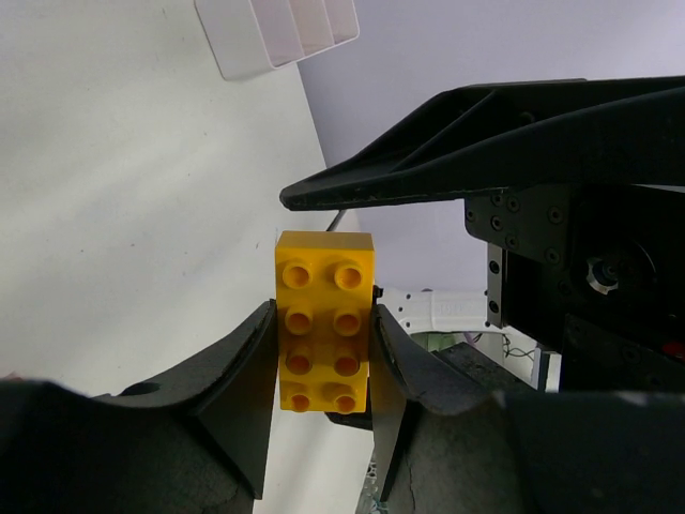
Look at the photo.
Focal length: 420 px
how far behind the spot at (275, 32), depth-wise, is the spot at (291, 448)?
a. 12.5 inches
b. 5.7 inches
b. 5.7 inches
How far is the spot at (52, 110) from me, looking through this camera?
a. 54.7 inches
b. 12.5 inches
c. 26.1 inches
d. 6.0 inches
b. 12.5 inches
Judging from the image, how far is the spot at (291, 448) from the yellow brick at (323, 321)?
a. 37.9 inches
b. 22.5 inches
b. 22.5 inches
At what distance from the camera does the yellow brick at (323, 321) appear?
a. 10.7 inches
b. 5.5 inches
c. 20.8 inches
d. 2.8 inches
b. 5.5 inches
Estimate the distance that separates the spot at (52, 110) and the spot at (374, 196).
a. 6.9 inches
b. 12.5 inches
b. 12.5 inches
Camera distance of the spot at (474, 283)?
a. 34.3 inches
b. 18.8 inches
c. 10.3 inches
a. 34.3 inches
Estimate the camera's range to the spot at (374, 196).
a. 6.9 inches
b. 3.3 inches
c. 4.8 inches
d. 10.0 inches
c. 4.8 inches
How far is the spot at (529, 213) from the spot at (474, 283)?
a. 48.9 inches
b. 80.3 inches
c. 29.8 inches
c. 29.8 inches
